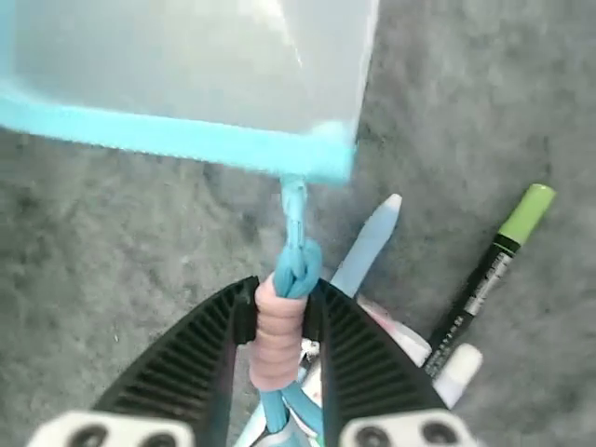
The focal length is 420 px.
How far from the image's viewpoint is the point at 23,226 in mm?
173

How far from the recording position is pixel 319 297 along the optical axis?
0.12 m

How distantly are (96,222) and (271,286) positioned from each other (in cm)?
9.3

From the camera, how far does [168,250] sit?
17.6 cm

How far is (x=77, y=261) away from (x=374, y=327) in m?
0.13

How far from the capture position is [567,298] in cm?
18.5

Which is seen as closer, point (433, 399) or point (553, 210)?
point (433, 399)

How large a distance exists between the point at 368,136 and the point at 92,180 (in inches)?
4.46

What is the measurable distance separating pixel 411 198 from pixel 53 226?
149 mm

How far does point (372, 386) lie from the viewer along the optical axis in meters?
0.09

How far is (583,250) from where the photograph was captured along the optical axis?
0.18 meters

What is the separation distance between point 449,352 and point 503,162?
84 mm

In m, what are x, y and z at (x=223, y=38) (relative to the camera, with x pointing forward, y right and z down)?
(0.181, -0.036, -0.080)

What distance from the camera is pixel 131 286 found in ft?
0.58

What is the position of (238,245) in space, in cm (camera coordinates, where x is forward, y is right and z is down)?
(17.7, -2.9, 0.9)

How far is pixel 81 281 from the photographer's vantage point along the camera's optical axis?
0.582 ft

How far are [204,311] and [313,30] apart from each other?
126 mm

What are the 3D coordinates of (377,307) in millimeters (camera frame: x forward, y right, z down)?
(181, 30, 36)

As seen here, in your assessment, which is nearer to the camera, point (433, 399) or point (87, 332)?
point (433, 399)

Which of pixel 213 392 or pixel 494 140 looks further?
pixel 494 140

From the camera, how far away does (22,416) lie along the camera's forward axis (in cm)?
18.6
